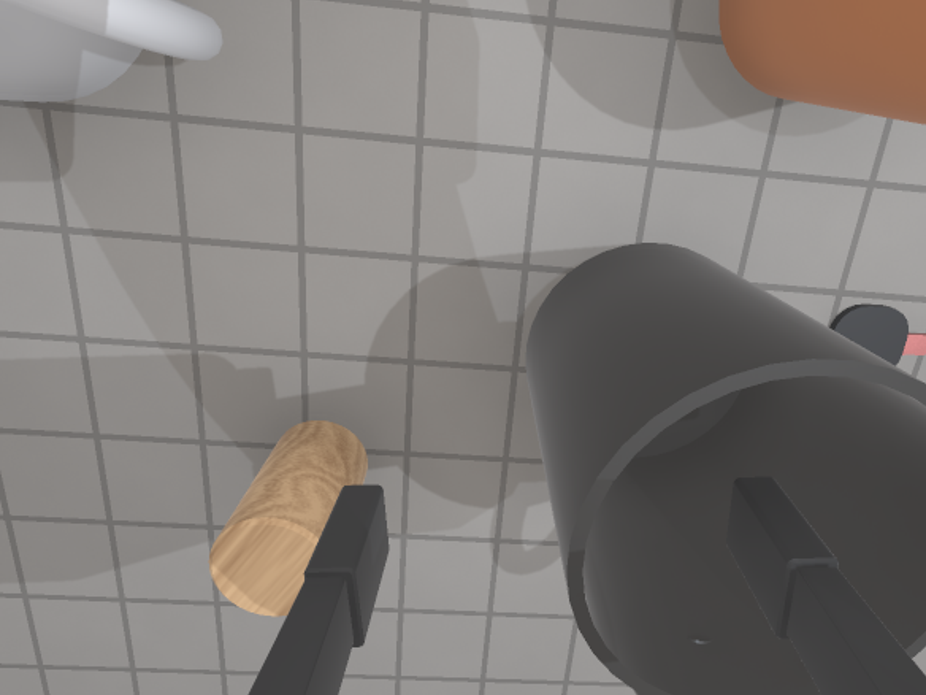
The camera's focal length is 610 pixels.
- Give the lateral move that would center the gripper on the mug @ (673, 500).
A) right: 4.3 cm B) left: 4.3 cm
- A) right: 4.3 cm
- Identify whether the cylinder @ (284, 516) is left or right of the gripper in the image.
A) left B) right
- A) left
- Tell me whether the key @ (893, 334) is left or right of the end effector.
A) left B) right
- B) right
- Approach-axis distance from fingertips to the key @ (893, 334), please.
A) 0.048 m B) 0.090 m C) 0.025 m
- B) 0.090 m
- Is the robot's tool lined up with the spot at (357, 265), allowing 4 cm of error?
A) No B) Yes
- A) No
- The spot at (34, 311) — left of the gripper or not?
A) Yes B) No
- A) Yes
